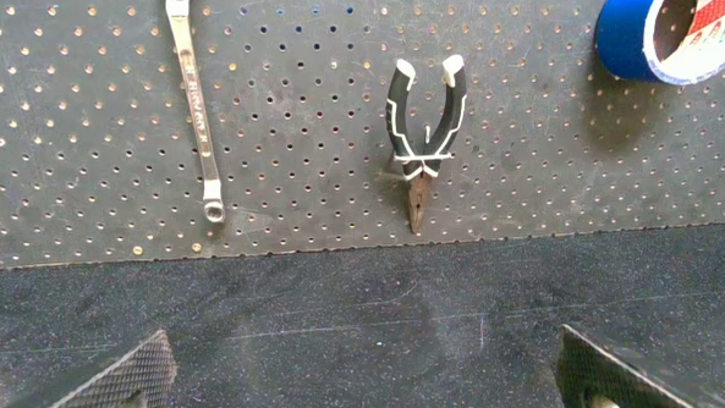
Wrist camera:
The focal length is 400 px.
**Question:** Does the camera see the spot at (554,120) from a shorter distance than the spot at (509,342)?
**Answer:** No.

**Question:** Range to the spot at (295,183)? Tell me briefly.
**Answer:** It's about 0.349 meters away.

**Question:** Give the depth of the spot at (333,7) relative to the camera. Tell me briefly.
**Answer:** Roughly 0.289 meters from the viewpoint.

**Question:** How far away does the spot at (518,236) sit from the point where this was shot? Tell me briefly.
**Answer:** 0.412 meters or so.

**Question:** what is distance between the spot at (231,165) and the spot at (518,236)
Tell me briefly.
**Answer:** ~0.291 meters

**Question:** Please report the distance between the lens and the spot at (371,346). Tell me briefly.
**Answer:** Its depth is about 0.295 meters.

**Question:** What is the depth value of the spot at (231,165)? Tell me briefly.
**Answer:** That's 0.334 meters.

